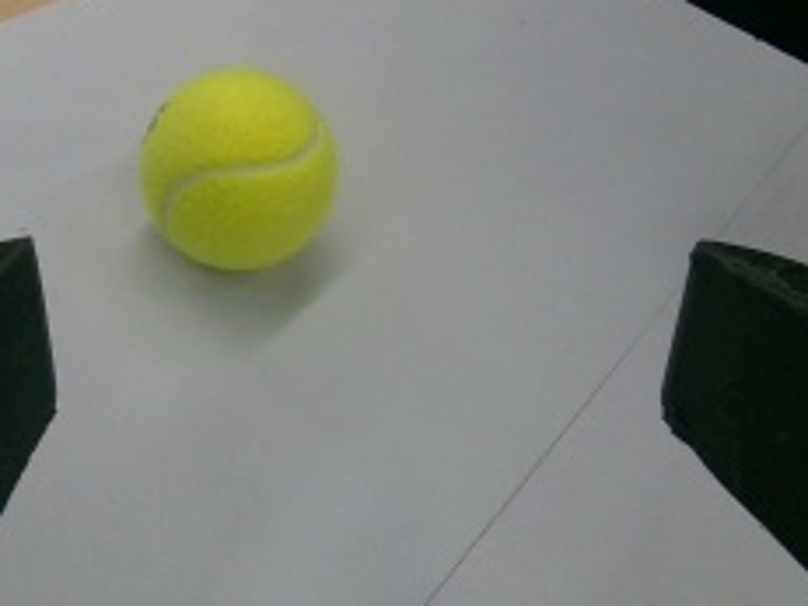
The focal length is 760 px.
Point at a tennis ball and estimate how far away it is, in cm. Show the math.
Pixel: (236, 145)
Endpoints: (239, 68), (239, 267)
Size in the image = 267 - 68 = 199 px
Real size ~ 6.3 cm
Distance = focal length * real size / size in the image = 760 * 6.3 / 199 = 24.1 cm
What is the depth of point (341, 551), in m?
0.217
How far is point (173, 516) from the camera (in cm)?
21.5
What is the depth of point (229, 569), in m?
0.209
